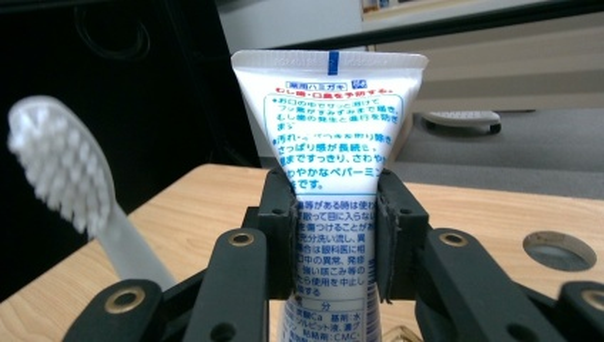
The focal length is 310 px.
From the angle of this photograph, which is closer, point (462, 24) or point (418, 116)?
point (462, 24)

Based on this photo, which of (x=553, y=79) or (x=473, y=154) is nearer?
(x=553, y=79)

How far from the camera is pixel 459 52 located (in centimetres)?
110.3

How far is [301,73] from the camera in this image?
3.56 inches

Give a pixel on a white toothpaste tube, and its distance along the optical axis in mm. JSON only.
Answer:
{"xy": [331, 143], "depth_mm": 88}

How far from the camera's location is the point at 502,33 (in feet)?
3.332

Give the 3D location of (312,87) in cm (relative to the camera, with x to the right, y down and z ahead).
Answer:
(0.3, -2.4, 9.0)

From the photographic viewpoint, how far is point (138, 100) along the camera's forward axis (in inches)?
49.26

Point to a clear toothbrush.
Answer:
[67,177]

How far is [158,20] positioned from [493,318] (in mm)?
1478

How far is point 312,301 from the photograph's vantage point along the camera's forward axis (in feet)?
0.277

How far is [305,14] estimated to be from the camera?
48.92 inches

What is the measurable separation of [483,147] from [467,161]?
15.1 centimetres

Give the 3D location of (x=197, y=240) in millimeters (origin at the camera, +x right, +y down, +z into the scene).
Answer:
(-134, 90, 399)

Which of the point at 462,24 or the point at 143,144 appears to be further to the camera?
the point at 143,144

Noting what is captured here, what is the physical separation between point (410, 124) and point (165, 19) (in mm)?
1391

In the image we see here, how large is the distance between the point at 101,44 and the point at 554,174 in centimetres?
179.0

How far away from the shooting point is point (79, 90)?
106.9cm

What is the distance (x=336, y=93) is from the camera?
0.089 meters
